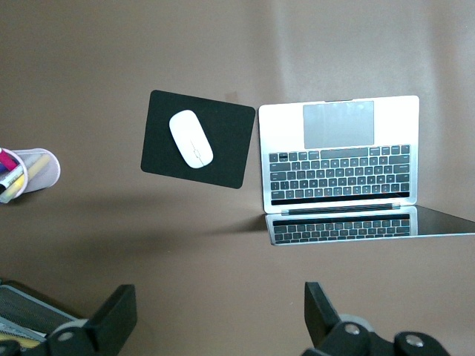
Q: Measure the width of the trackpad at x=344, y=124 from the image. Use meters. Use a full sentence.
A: The breadth of the trackpad at x=344, y=124 is about 0.082 m.
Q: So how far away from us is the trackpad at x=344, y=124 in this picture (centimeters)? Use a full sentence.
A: The depth of the trackpad at x=344, y=124 is 54.4 cm.
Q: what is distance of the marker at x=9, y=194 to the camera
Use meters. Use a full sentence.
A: Measured from the camera, the marker at x=9, y=194 is 0.480 m away.
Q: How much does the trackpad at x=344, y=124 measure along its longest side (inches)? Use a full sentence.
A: Lengthwise, the trackpad at x=344, y=124 comes in at around 5.3 in.
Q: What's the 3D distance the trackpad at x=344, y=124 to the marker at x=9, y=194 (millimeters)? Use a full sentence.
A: The 3D distance between the trackpad at x=344, y=124 and the marker at x=9, y=194 comes to 603 mm.
